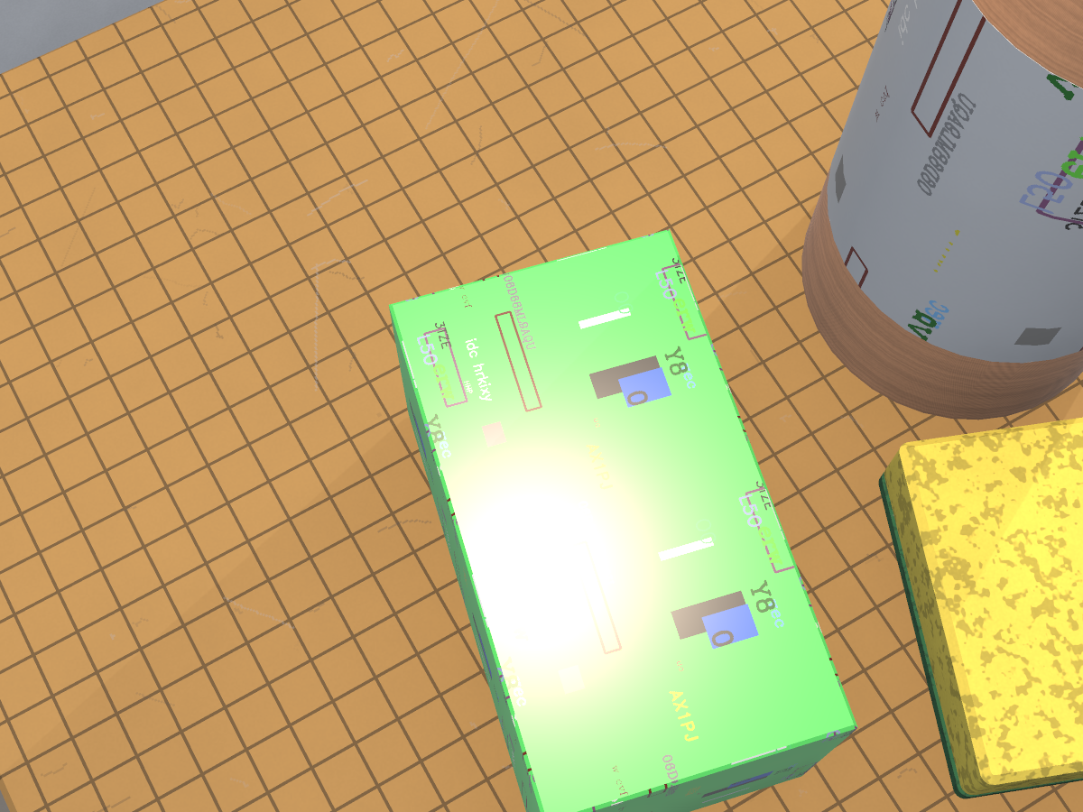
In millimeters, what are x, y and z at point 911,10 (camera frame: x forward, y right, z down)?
(321, 76, -81)

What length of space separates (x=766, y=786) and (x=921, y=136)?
163mm

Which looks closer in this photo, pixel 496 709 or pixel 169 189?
pixel 496 709

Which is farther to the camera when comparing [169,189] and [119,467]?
[169,189]

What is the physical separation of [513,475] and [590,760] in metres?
0.064

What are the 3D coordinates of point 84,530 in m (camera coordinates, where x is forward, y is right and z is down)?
(0.413, -0.121, 0.033)

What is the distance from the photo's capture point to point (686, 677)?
12.95 inches

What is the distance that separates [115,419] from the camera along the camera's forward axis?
1.393 ft

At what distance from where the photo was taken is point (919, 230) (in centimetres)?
35.6

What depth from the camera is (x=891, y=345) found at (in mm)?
405

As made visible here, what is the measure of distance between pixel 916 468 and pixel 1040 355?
0.041m

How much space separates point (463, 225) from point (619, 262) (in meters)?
0.095

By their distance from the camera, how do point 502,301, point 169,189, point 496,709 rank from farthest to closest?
1. point 169,189
2. point 496,709
3. point 502,301

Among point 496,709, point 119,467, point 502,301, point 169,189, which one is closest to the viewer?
point 502,301

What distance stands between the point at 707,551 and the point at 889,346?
9.9 centimetres

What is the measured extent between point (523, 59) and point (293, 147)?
74mm

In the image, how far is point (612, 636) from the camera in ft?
1.089

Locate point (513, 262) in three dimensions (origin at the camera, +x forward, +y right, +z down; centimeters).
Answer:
(44.4, -0.8, -4.1)

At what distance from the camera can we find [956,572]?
38.3 cm

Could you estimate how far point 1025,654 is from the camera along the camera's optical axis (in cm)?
37.6

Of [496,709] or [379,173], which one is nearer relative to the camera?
[496,709]

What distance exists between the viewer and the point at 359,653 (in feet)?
1.318

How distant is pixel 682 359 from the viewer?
1.167 ft
